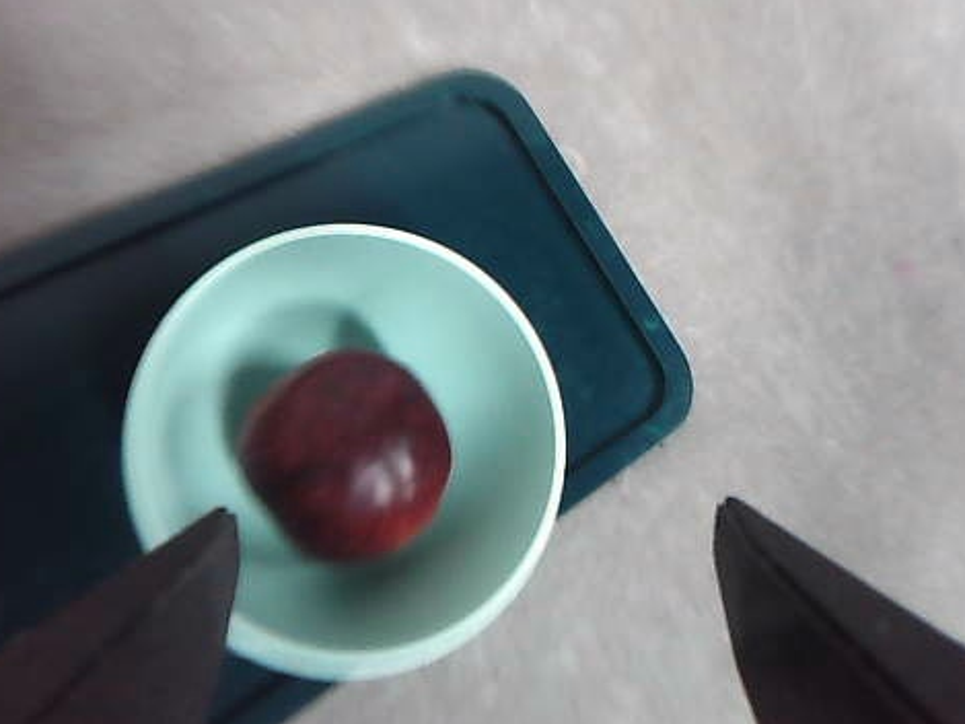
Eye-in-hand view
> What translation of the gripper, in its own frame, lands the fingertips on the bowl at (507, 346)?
right 0.007 m / down 0.044 m / forward 0.165 m
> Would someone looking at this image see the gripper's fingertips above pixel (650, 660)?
yes
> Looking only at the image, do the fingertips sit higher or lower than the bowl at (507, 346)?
lower
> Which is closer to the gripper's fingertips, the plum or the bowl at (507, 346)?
plum
